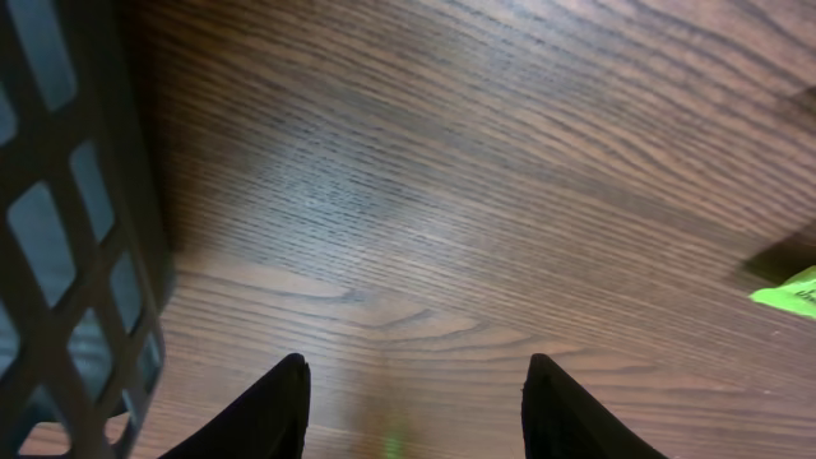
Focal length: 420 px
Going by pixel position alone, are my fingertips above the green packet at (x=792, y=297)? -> No.
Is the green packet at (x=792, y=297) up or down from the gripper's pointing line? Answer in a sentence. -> In gripper coordinates, the vertical direction toward the green packet at (x=792, y=297) is down.
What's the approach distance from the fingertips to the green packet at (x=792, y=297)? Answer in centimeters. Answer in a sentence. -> The gripper's remaining advance to be level with the green packet at (x=792, y=297) is 8.0 centimeters.
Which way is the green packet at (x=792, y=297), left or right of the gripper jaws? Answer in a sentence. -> Compared with the jaws, the green packet at (x=792, y=297) is off to the right.
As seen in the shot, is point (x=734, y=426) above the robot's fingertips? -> No.
